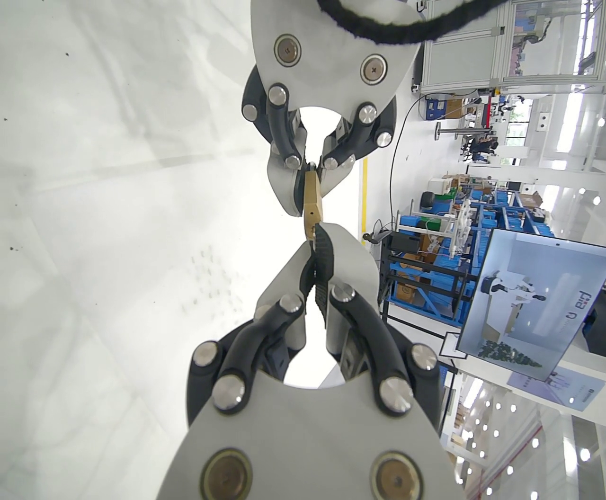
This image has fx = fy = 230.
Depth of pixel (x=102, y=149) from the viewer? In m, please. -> ~0.163 meters
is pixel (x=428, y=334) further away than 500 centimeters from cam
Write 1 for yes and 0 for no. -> 0
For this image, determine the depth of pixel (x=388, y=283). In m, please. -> ~2.654 meters
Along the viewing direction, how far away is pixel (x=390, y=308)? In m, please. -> ~3.071 meters
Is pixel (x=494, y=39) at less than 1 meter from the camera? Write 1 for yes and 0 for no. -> 0
